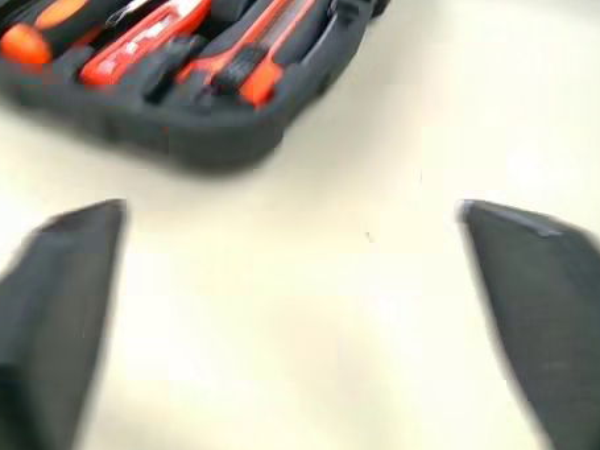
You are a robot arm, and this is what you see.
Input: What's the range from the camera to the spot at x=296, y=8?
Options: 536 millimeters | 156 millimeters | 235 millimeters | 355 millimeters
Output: 235 millimeters
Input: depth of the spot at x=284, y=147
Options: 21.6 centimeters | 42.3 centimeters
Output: 21.6 centimeters
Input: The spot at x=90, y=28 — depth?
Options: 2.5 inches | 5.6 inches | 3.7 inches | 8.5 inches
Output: 8.5 inches
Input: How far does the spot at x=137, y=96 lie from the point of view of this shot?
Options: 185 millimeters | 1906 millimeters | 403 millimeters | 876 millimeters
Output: 185 millimeters
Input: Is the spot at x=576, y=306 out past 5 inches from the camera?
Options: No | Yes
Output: No
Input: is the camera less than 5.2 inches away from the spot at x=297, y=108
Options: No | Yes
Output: No
